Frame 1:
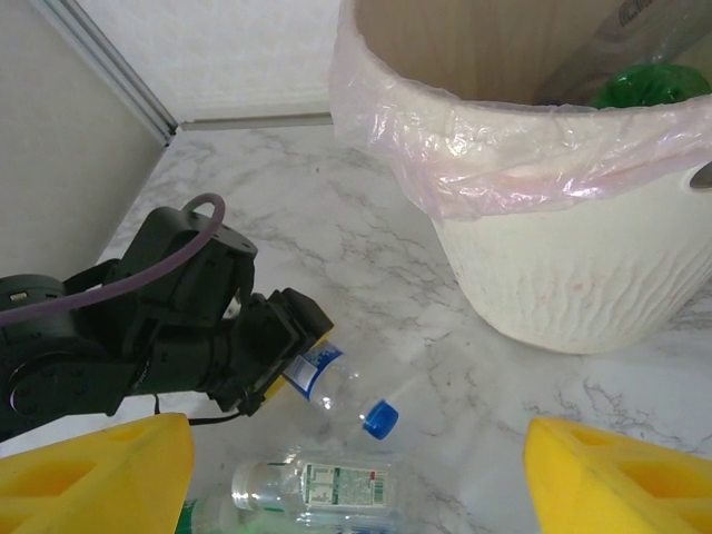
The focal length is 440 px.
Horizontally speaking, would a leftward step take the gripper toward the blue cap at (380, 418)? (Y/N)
N.

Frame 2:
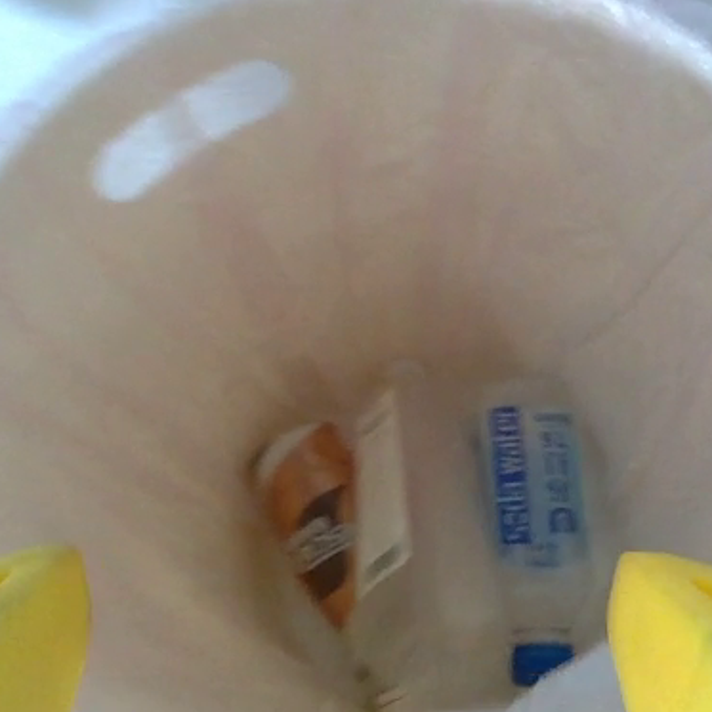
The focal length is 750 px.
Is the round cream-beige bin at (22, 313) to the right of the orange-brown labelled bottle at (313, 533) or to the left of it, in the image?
Left.

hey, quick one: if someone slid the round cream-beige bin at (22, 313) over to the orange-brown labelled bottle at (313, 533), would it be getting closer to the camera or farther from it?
Farther.

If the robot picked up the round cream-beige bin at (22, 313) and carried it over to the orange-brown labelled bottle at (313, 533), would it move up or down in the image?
Down.

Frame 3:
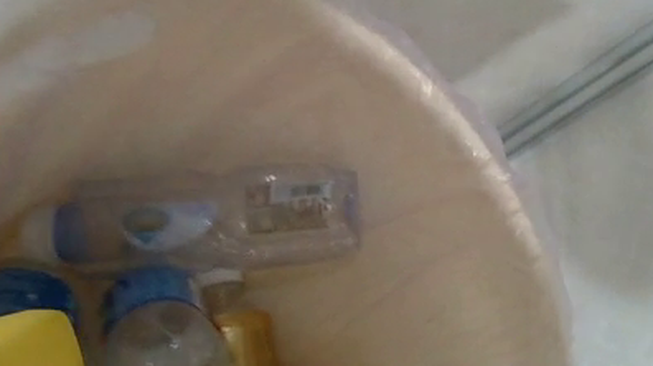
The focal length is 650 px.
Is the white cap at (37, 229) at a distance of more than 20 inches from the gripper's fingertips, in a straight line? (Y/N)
N.

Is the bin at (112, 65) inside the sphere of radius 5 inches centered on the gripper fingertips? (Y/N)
N.

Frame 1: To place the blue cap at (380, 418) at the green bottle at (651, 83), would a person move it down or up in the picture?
Up.

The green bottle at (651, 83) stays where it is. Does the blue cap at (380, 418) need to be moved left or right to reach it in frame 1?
Right.

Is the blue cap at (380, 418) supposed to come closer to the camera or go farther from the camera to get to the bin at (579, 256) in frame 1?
Closer.

